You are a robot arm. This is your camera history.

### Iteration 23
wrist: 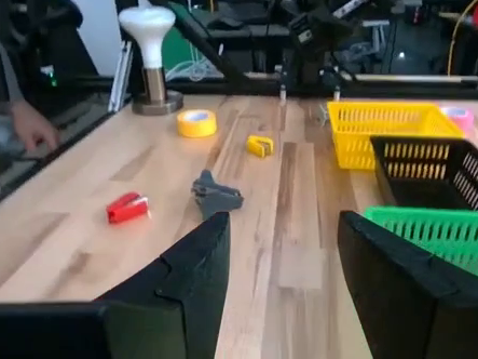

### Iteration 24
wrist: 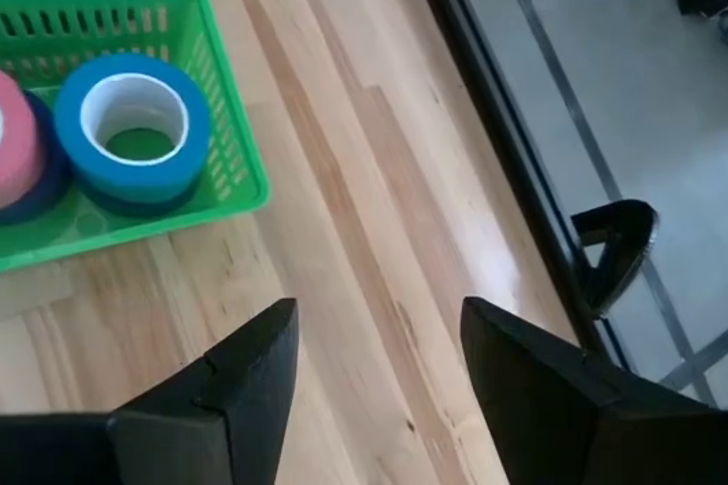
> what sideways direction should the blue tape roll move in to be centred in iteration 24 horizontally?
right
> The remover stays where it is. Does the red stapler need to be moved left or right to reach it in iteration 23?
right
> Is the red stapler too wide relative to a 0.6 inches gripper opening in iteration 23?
yep
